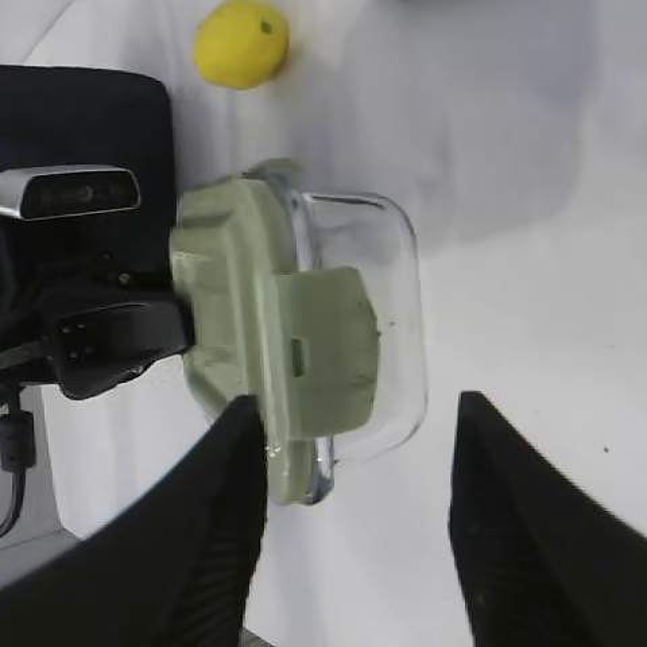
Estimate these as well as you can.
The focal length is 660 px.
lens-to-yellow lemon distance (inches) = 16
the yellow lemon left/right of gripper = left
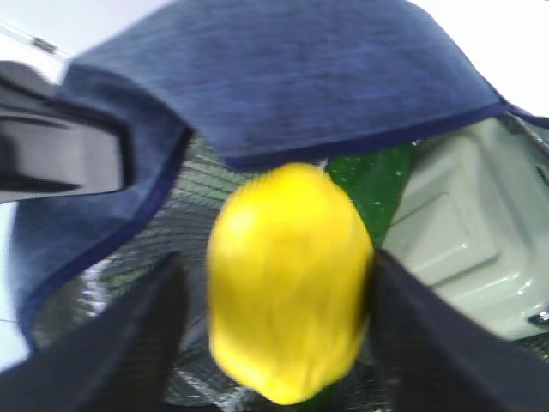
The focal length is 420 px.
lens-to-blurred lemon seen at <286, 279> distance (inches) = 4
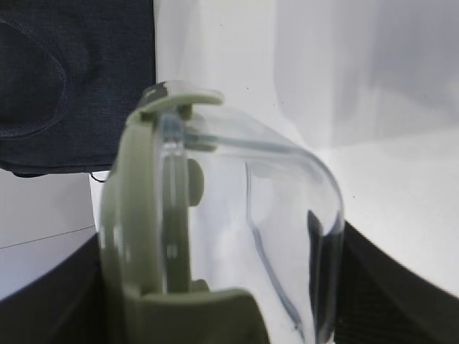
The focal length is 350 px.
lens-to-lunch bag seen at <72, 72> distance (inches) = 15
